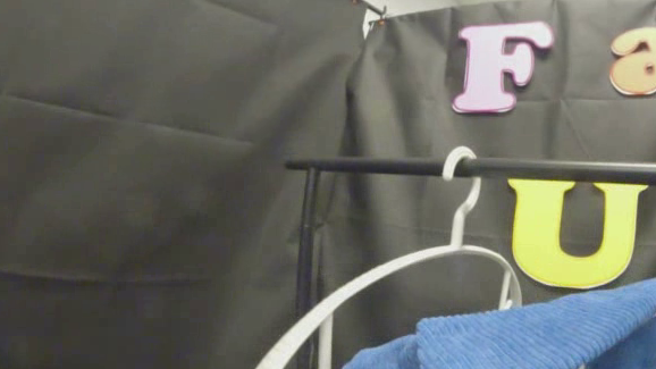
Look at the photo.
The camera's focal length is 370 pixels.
The z-distance from the camera to the spot at pixel (653, 179) is eighteen centimetres.
Between the spot at pixel (282, 25) and the spot at pixel (153, 212), the one lying at greater depth is the spot at pixel (282, 25).
Along the camera's viewing axis, the spot at pixel (227, 25) is ninety-four centimetres out.
From the spot at pixel (227, 25) to the spot at pixel (282, 25) it is nineteen centimetres.
